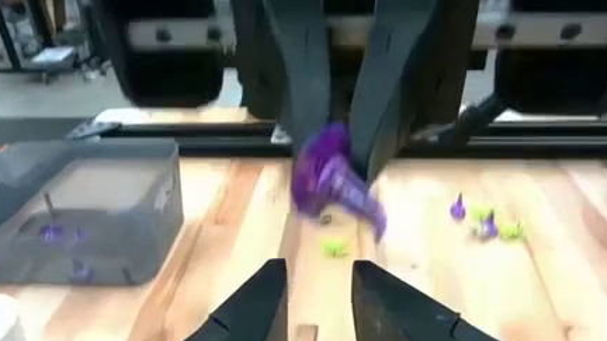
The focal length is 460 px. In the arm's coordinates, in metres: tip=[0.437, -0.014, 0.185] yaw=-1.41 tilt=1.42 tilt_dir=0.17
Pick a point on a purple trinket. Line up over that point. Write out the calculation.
Purple trinket: pixel (328, 187)
Spot straight below the gripper: (321, 279)
Error right in the picture: about 0.002 m
Error up in the picture: about -0.002 m
Picture right, in the arm's axes = (cos(yaw), sin(yaw)) = (cos(-1.41), sin(-1.41)) = (0.160, -0.987)
Picture up, in the arm's axes = (-sin(yaw), cos(yaw)) = (0.987, 0.160)
Move = error right * picture right + error up * picture up = 0.002 * (0.160, -0.987) + (-0.002) * (0.987, 0.160) = (-0.002, -0.002) m
Target = tip + move = (0.437, -0.014) + (-0.002, -0.002) = (0.435, -0.016) m
Length of the move = sqrt((-0.002)^2 + (-0.002)^2) = 0.003 m
Already lined up (within 0.02 m)? 0.003 < 0.02, so yes
